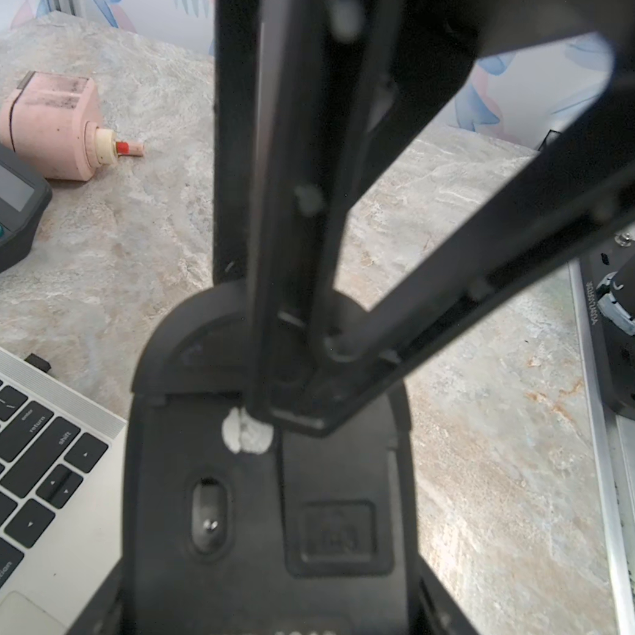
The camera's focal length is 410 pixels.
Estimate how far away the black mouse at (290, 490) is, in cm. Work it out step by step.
Real size ~ 5.1 cm
Edges: (126, 490), (414, 490)
Size in pixels = 414 - 126 = 288 px
Depth = focal length * real size / size in pixels = 410 * 5.1 / 288 = 7.3 cm
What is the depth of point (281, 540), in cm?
7.0
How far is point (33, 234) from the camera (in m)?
0.300
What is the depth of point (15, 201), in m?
0.294
